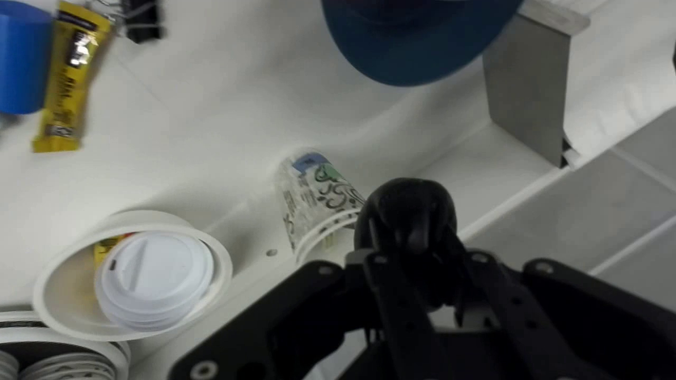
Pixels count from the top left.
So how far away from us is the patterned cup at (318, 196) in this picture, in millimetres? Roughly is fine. Somewhere near 329 millimetres.
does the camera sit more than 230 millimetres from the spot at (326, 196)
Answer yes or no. Yes
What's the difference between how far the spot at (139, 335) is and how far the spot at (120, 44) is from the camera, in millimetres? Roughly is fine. It's 115 millimetres deeper.
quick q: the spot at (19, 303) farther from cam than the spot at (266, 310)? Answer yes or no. Yes
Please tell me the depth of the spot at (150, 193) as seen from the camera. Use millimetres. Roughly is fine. 354 millimetres or so.
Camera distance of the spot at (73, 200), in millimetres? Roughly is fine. Around 326 millimetres.
